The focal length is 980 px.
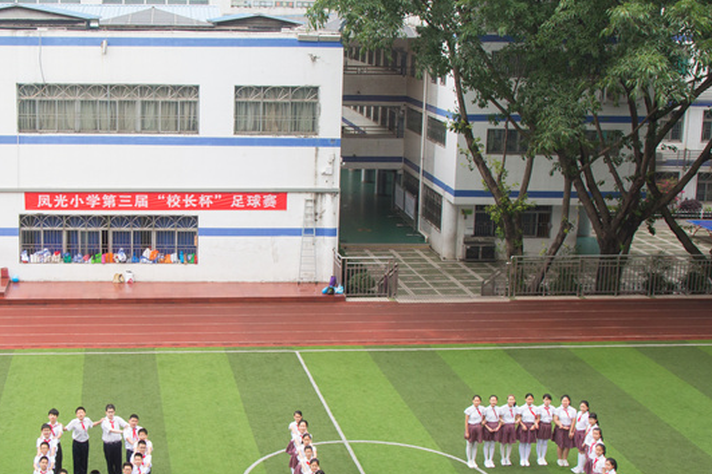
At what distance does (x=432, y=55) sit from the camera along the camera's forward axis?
24913 mm

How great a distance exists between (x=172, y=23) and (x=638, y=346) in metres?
14.3

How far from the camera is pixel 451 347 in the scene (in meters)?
22.5

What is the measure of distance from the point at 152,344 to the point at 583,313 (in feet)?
36.0

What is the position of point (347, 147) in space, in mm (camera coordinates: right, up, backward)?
(-342, 3350, -37388)

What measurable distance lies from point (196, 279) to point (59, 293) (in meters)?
3.78

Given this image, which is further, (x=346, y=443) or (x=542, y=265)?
(x=542, y=265)

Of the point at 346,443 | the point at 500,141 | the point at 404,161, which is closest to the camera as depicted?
the point at 346,443

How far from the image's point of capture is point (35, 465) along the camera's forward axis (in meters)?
13.5

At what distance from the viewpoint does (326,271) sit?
26.8 metres

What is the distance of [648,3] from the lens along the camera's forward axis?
22028 mm

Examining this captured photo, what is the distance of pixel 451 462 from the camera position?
54.2ft

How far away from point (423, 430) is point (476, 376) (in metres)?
3.27

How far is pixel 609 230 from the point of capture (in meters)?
27.7

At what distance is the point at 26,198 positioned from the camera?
25.2m

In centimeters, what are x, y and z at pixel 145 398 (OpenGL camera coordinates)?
(-401, -309, -1842)

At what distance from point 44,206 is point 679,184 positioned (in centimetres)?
1642

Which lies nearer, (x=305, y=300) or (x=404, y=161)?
(x=305, y=300)

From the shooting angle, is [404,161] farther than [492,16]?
Yes

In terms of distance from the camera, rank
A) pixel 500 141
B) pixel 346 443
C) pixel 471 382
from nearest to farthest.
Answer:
pixel 346 443
pixel 471 382
pixel 500 141

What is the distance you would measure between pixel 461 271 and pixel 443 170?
3.89 m

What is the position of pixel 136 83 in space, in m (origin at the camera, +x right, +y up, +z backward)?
(-5.74, 4.02, -25.36)

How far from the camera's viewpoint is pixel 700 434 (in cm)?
1830
